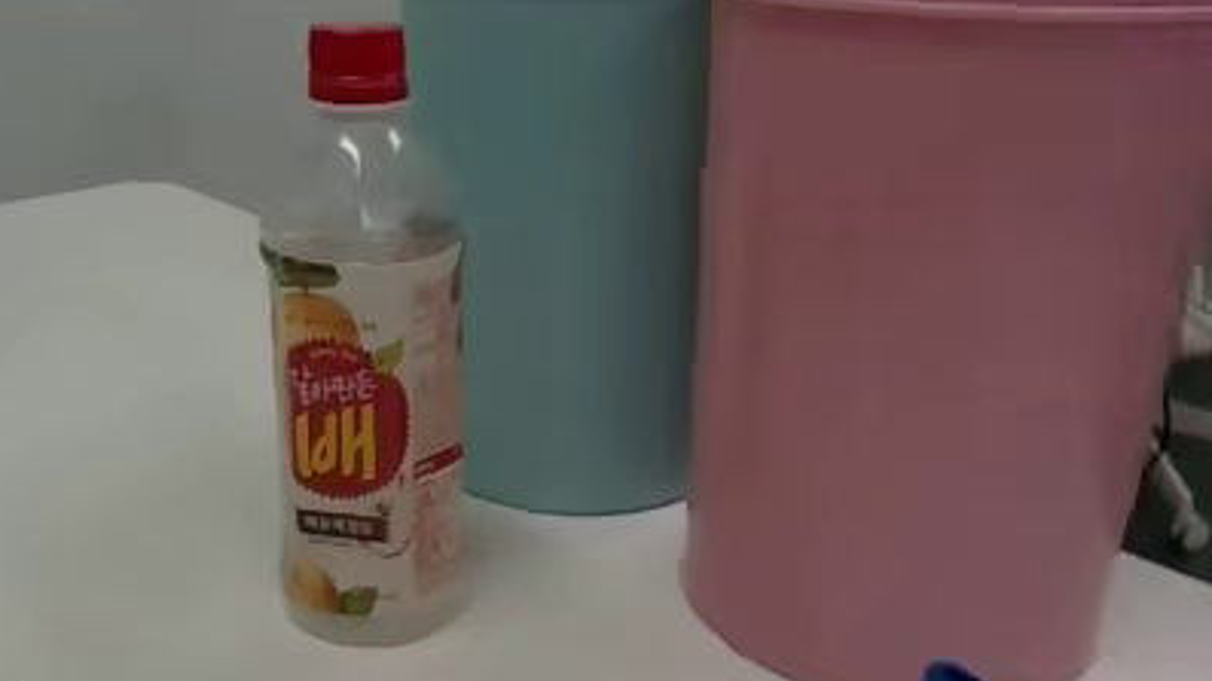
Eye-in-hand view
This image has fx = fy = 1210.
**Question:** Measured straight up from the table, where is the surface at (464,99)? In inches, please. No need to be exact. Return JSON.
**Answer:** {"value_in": 7}

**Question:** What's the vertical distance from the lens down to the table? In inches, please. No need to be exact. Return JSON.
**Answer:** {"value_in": 10}

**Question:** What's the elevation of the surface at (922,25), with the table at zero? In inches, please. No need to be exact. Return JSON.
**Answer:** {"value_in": 9}

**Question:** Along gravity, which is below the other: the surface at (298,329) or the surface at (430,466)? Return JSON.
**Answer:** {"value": "surface at (430,466)"}

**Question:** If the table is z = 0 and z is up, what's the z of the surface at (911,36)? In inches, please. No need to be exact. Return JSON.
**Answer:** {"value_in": 8}

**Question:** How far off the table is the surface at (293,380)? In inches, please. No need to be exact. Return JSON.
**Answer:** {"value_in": 4}

